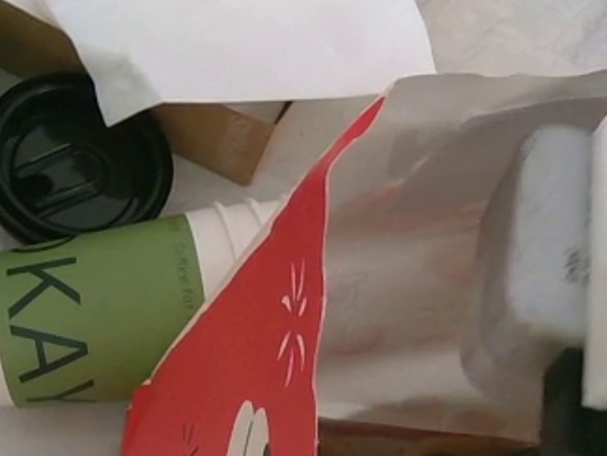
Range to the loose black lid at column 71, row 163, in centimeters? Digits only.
36.4
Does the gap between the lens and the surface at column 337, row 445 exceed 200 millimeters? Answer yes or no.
Yes
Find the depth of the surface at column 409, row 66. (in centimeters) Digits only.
41.1
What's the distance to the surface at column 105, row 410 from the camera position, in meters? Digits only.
0.335
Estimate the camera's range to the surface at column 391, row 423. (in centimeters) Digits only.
30.6
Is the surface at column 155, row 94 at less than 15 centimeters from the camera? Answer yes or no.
No
